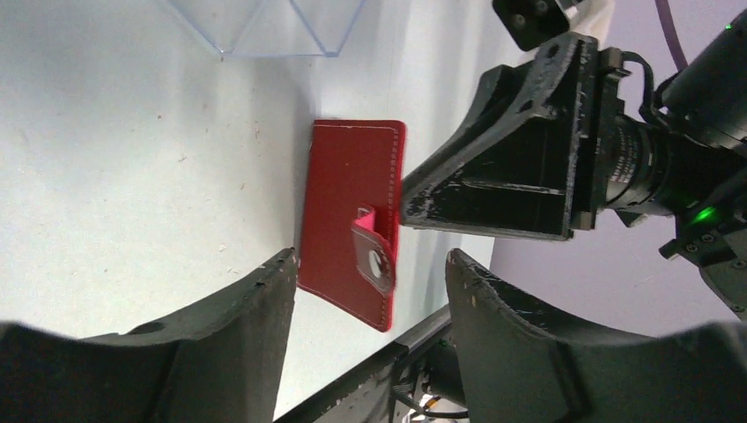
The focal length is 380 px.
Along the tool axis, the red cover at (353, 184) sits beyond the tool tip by 6 cm.
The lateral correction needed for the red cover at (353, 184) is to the left.
